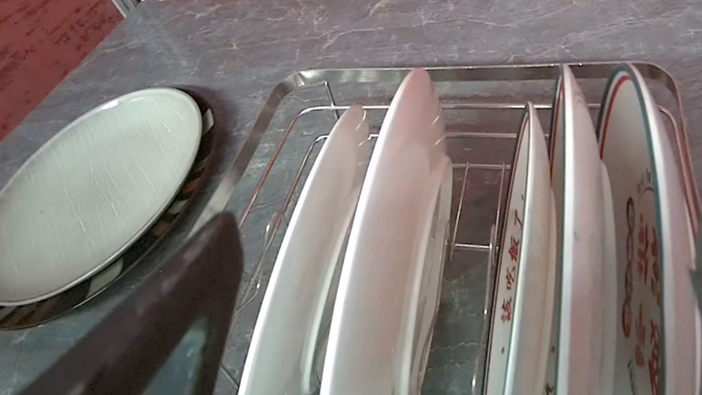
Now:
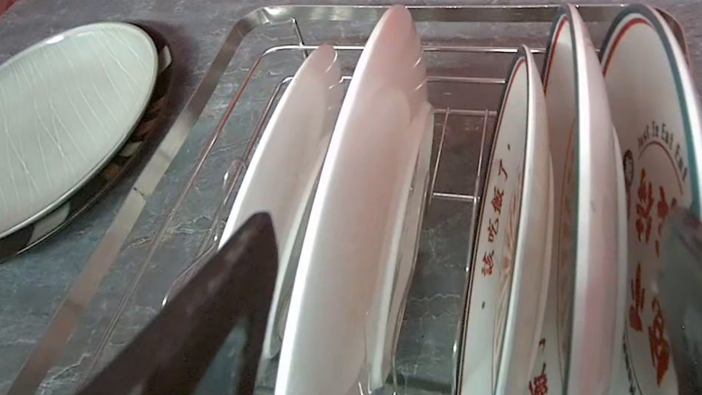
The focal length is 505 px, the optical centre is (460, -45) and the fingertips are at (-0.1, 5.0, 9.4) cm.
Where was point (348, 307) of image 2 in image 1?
[375, 349]
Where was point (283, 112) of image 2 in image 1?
[320, 169]
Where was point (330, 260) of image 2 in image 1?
[359, 305]
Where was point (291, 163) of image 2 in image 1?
[326, 215]
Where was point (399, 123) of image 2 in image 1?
[420, 175]
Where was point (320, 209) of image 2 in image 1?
[351, 257]
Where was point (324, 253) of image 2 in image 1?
[354, 298]
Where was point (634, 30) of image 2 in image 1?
[624, 87]
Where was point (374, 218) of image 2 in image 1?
[398, 264]
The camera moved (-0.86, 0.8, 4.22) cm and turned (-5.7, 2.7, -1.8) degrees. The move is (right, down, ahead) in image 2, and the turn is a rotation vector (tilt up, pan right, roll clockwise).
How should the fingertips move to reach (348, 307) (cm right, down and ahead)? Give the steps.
Match in image 1: (375, 349)
Lens distortion: small, but non-square pixels can throw off triangulation
Depth by eye ≈ 16.5 cm
Right of the camera ≈ -3.7 cm
Down from the camera ≈ 10.8 cm
Offset = (right, down, depth) − fingertips = (-3.7, 10.8, 16.5) − (-0.1, 5.0, 9.4) = (-3.6, 5.8, 7.1) cm
Is that point where the fingertips would close? no
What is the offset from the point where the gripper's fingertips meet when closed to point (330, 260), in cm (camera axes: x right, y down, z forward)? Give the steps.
Match in image 1: (359, 305)
Lens distortion: small, but non-square pixels can throw off triangulation
Depth by eye ≈ 15.8 cm
Right of the camera ≈ -4.1 cm
Down from the camera ≈ 9.0 cm
Offset = (right, down, depth) − fingertips = (-4.1, 9.0, 15.8) − (-0.1, 5.0, 9.4) = (-4.0, 4.0, 6.4) cm
Is that point where the fingertips would close? no
